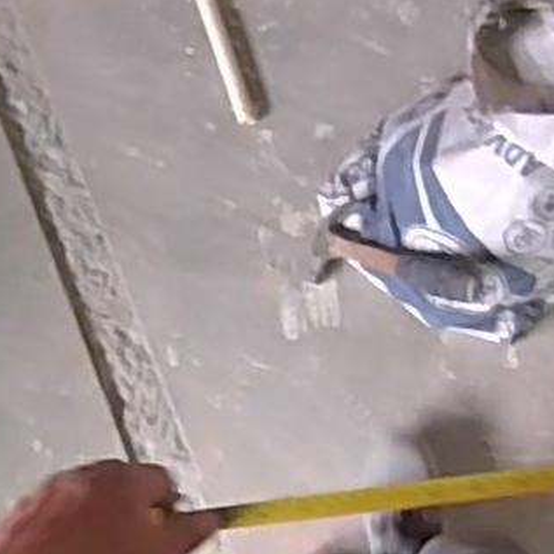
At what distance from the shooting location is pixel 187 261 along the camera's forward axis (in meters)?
1.450

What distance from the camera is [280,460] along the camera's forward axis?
137.5 centimetres

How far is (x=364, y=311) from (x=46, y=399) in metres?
0.444

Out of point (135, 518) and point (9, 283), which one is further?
point (9, 283)

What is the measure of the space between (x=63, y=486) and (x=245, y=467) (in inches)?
33.19

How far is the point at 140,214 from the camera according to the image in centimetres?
146.9

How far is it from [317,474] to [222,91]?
1.834 ft

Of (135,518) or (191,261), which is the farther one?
(191,261)

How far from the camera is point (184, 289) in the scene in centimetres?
143.9

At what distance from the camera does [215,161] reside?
4.810 ft

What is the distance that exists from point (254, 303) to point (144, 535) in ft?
2.866

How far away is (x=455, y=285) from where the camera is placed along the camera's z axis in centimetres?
123.7

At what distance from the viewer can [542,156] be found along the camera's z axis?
3.881 ft

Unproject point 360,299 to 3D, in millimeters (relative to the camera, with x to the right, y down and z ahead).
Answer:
(117, 31, 1413)

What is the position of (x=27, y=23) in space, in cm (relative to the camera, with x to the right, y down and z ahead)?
(-36.3, -37.1, 154.4)

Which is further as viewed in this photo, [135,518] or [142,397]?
[142,397]

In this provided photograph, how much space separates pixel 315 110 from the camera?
148.2 centimetres

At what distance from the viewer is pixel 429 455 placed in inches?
53.37

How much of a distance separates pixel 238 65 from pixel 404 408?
0.548m

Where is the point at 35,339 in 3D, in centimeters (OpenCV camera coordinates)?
(-32.5, 8.5, 144.0)

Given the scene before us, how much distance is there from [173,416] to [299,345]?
0.193 meters
